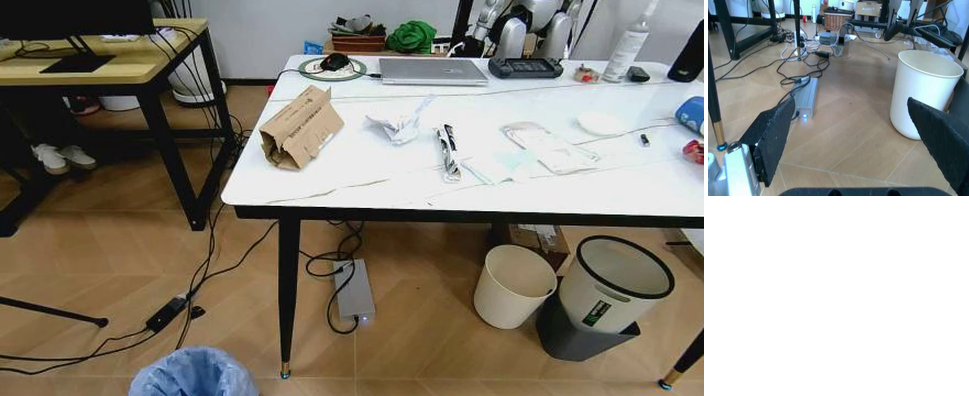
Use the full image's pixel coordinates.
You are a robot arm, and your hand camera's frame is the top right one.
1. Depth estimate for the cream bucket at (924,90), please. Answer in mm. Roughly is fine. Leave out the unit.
471
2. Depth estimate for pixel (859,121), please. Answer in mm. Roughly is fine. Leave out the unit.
666
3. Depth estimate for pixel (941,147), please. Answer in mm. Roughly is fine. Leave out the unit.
84
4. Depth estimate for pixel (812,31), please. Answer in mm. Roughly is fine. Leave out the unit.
2008
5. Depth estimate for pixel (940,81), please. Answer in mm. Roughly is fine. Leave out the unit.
440
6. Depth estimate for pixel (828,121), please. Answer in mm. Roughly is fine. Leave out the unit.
657
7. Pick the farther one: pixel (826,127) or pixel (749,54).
pixel (749,54)
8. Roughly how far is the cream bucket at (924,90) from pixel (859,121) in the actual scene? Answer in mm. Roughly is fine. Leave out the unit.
302
